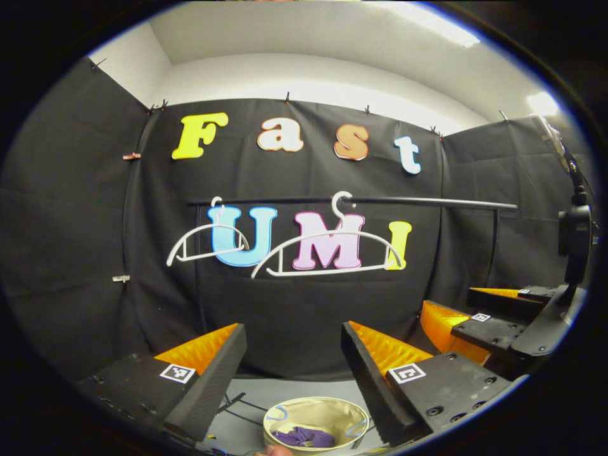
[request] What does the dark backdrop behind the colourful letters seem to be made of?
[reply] It seems to be made of black fabric.
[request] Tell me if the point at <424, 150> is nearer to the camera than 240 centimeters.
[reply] Yes.
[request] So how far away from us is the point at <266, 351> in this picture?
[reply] Approx. 92.7 centimeters.
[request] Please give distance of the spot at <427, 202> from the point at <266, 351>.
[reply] Approx. 112.1 centimeters.
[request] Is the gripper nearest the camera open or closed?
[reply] It is open, with a wide gap between its two fingers.
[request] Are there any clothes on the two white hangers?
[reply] No, both white hangers are empty.
